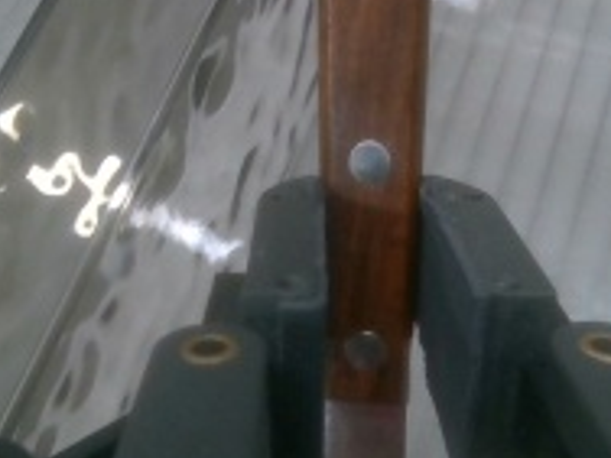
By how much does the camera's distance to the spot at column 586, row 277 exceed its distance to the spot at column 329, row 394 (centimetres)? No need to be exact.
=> 9
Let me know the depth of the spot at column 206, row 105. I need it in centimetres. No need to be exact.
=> 15
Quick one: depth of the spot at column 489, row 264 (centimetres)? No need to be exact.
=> 7
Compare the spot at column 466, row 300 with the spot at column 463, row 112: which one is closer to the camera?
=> spot at column 466, row 300
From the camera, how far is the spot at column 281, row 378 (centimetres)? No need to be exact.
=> 7
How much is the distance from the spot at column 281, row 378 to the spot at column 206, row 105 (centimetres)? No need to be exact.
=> 9
